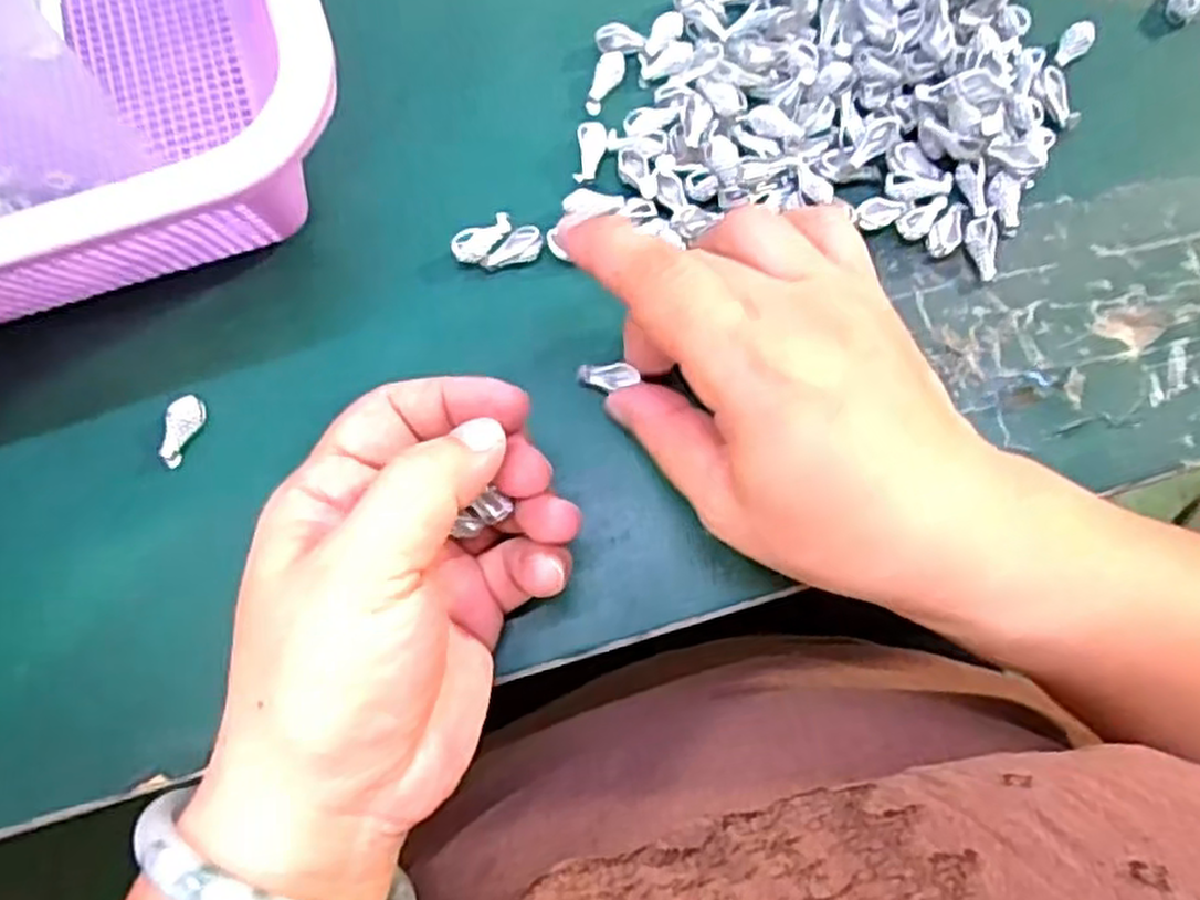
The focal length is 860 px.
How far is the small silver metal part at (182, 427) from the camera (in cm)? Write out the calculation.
Edges: (199, 397), (161, 461)
Actual span ≈ 2.3 cm
Span in pixels = √((199 − 161)² + (461 − 397)²) = 74 px
Distance from the camera = focal length × actual span / span in pixels = 860 × 2.3 / 74 = 26.7 cm
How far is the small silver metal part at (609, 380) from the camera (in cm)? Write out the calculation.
Edges: (578, 381), (640, 375)
Actual span ≈ 2.0 cm
Span in pixels = √((640 − 578)² + (381 − 375)²) = 62 px
Distance from the camera = focal length × actual span / span in pixels = 860 × 2.0 / 62 = 27.7 cm
